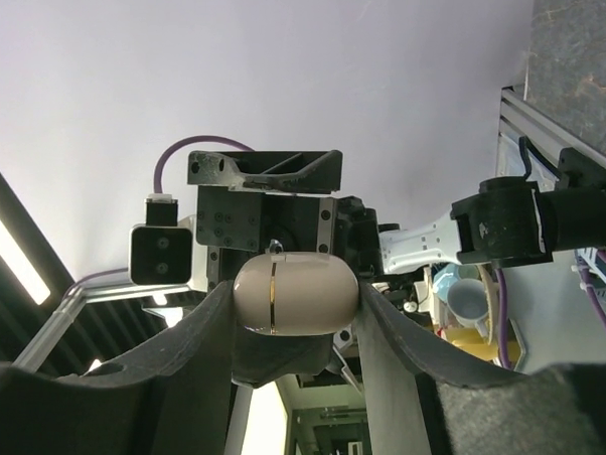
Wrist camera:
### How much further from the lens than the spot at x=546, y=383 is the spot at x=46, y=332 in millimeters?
764

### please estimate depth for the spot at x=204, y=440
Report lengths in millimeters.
86

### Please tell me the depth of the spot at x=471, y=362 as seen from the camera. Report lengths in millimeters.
72

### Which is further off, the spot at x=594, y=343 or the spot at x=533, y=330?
spot at x=533, y=330

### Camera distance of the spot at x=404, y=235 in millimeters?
505

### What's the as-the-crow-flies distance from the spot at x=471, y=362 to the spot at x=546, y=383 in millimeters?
37

